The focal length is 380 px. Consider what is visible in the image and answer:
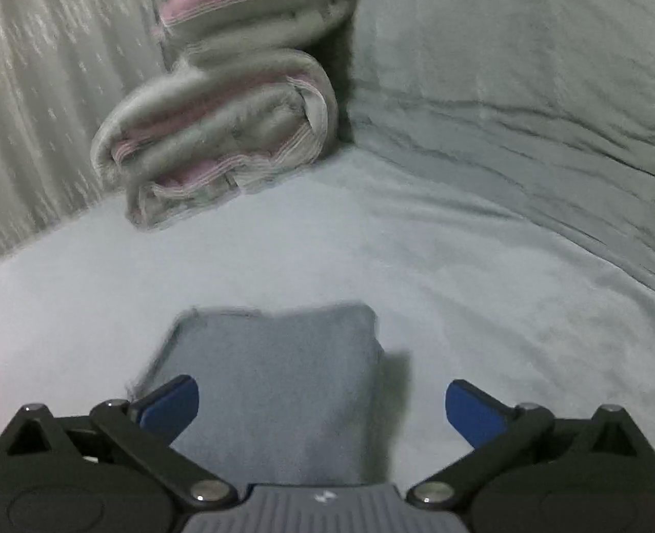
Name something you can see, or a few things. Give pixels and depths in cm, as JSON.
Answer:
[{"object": "pink-topped pillow", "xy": [258, 4], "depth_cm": 61.6}, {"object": "quilted grey headboard", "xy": [550, 51], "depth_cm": 34.7}]

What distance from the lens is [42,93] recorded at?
56.85 inches

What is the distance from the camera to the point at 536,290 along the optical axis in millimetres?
302

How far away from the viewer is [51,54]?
1.387m

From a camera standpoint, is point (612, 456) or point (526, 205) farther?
point (526, 205)

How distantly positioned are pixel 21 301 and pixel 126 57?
165.5 cm

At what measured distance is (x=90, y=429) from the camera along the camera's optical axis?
7.4 cm

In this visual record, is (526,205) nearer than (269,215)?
Yes

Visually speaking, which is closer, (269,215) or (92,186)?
(269,215)

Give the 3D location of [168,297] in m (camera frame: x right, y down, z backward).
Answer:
(-0.205, 0.038, -0.462)

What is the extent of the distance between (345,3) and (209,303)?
2.242ft

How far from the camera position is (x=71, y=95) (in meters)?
1.551

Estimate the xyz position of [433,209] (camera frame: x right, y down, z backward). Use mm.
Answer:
(137, -75, -482)

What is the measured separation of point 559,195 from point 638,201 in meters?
0.102

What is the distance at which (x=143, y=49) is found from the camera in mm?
1653

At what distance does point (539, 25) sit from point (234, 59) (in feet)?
1.824

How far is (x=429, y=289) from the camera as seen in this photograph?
34.9 centimetres

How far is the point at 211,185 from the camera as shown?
731mm
